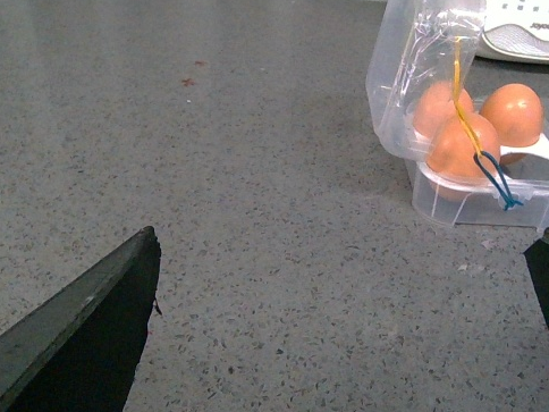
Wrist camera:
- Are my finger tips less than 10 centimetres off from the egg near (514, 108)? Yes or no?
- No.
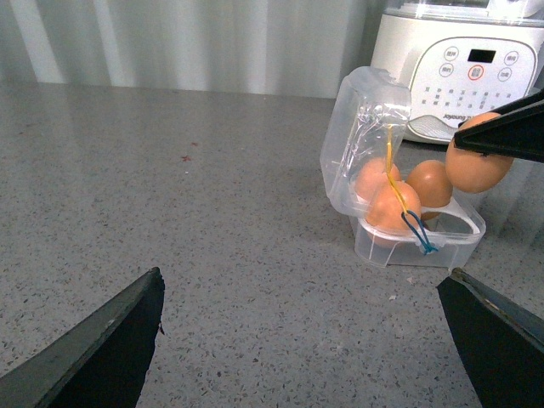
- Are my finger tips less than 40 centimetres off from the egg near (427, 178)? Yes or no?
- Yes.
